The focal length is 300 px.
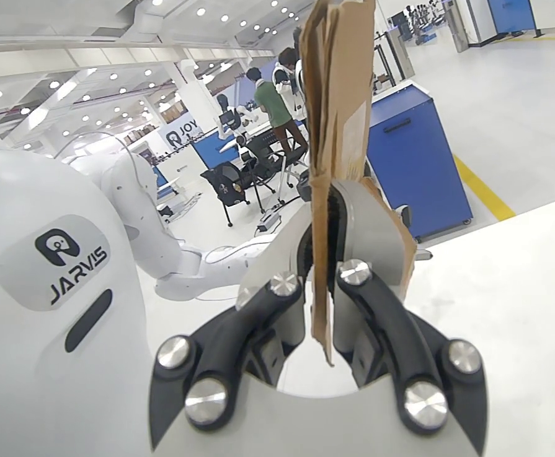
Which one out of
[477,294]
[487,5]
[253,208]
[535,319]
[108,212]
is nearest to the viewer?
[108,212]

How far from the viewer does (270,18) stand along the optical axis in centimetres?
644.0

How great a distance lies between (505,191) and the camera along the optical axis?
1.829 metres

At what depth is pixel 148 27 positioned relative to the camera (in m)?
5.946

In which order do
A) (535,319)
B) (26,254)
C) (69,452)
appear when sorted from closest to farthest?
1. (26,254)
2. (69,452)
3. (535,319)

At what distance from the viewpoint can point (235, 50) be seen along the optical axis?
6648mm

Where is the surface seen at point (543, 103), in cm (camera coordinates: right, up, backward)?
(252.5, 117.4, -238.8)

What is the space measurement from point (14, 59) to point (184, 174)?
3157 mm

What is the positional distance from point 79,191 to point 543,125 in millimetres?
3151

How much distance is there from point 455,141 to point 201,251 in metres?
3.013

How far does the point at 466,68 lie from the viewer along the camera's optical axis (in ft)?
14.817

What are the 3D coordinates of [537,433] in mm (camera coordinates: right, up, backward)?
(367, -294, -387)

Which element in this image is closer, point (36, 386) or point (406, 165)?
point (36, 386)

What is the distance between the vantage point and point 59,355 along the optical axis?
262 mm

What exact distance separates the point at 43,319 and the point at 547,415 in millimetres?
624

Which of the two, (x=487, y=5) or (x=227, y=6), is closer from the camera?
(x=487, y=5)

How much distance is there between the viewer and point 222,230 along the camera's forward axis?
3.857m

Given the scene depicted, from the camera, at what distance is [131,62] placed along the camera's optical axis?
6068 mm

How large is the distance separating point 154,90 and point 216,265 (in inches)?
276.68

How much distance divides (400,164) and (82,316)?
1.514 metres

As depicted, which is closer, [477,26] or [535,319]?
[535,319]

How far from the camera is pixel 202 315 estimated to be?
7.914ft

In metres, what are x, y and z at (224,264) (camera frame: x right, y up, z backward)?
(-0.106, -0.074, -0.664)
